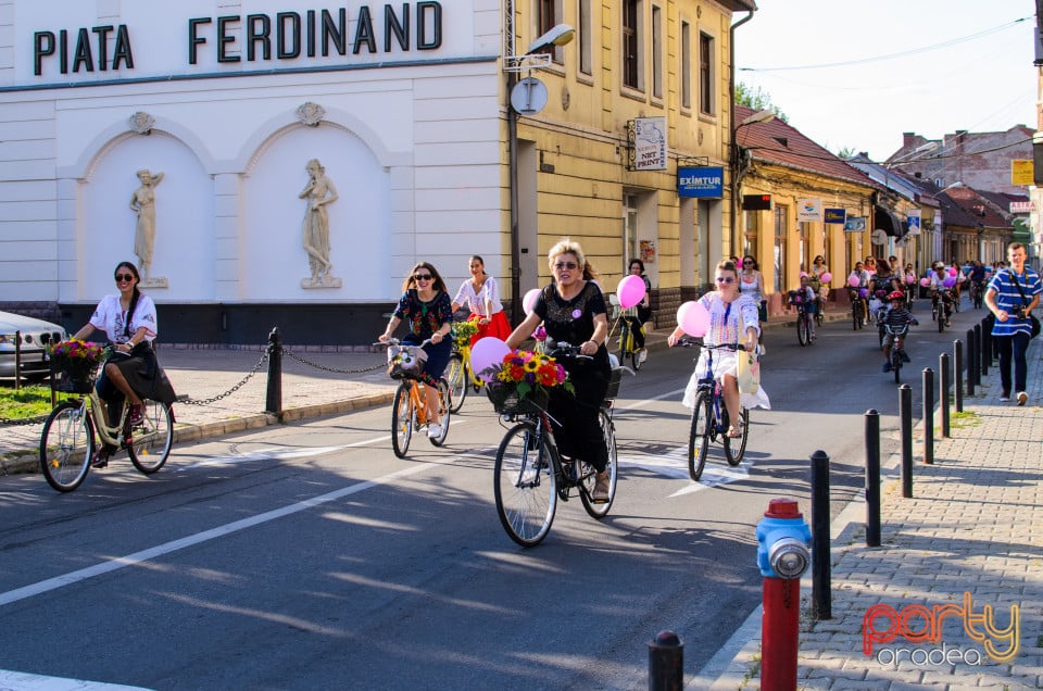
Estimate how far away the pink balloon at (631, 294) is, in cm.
1157.0
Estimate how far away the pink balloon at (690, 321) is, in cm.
1017.2
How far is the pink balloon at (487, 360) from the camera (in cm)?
729.7
